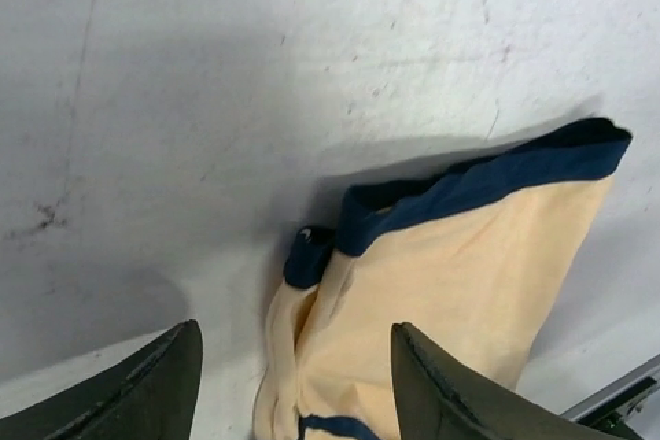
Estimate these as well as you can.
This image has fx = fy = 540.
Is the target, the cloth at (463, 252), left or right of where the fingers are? Right.
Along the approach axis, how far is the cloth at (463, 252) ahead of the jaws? About 5.6 centimetres.
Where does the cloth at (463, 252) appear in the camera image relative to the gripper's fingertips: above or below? Above.
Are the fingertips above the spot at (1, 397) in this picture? Yes.
